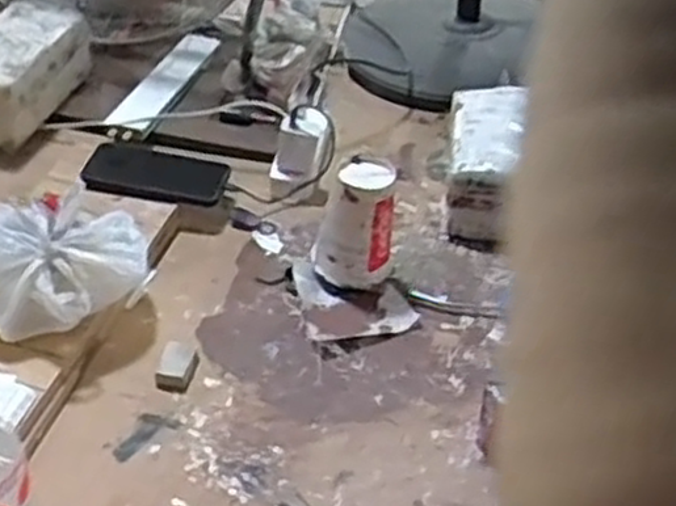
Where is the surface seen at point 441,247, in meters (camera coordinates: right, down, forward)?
(0.123, -0.007, 1.139)

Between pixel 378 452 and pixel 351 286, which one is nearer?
pixel 378 452

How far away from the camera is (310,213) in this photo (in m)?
1.192

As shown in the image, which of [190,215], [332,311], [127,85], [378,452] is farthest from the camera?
[127,85]

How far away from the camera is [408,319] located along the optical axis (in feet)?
3.361

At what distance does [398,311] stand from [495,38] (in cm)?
65.9

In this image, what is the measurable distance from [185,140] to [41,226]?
39.4 centimetres

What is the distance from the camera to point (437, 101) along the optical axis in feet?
4.663

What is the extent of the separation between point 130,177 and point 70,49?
0.295 m

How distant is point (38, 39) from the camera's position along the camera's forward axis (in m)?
1.289

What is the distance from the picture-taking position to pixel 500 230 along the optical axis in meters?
1.116

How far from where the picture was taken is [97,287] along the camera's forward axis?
0.915 meters

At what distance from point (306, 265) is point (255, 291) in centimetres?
6.6

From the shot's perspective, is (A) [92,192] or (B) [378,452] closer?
(B) [378,452]

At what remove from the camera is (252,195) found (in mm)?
1191

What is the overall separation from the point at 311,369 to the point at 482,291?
22.3cm

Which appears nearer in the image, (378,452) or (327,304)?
(378,452)

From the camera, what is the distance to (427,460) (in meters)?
0.868

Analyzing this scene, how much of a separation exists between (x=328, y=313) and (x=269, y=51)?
19.05 inches

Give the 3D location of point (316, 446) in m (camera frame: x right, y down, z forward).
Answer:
(-0.019, 0.180, 0.878)

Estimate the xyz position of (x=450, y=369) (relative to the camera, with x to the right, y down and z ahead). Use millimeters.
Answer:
(114, 117, 963)

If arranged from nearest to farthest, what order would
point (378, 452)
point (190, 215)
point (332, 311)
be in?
point (378, 452) → point (332, 311) → point (190, 215)

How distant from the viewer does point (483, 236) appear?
112.7cm
